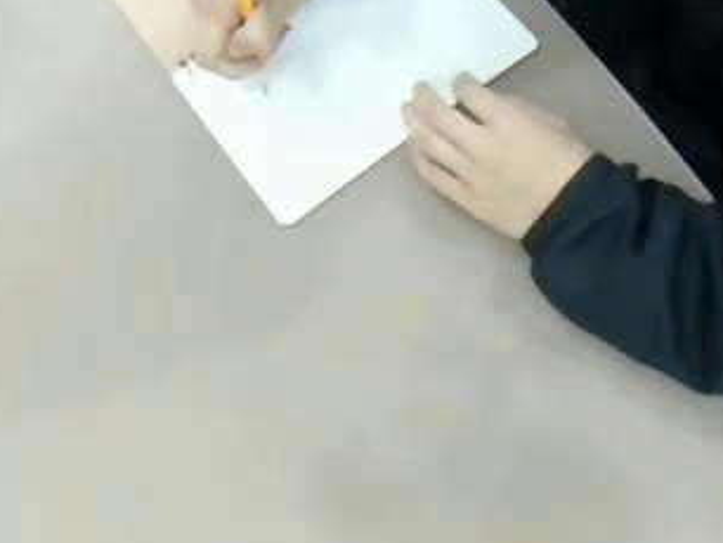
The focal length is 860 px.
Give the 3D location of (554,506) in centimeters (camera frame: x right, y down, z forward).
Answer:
(11.5, 14.0, 49.1)

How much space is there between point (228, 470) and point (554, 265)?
236mm

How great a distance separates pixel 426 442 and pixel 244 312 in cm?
14.2

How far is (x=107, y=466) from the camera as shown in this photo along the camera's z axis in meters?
0.535

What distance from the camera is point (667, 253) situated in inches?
17.96

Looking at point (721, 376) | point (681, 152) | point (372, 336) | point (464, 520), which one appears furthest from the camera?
point (681, 152)

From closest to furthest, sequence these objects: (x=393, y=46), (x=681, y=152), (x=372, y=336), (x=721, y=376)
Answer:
(x=721, y=376)
(x=372, y=336)
(x=393, y=46)
(x=681, y=152)

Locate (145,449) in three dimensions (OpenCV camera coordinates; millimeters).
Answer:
(-141, 112, 534)

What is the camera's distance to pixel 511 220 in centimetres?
50.6

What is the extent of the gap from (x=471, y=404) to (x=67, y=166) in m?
0.328

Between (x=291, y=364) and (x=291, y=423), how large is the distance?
0.037 meters

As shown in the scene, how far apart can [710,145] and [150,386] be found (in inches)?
16.98

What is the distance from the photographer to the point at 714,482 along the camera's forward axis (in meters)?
0.481

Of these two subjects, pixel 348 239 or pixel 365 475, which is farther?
pixel 348 239

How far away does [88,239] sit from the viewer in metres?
0.575

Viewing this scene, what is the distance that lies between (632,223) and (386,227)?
0.157m

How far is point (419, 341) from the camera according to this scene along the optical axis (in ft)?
1.726

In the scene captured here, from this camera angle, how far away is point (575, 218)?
0.477 metres

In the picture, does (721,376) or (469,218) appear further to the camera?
(469,218)

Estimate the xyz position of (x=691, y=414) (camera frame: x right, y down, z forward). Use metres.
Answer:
(0.201, 0.084, 0.492)

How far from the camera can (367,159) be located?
558 mm

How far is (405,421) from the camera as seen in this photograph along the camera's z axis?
0.516 metres

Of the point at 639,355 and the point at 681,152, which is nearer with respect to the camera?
the point at 639,355
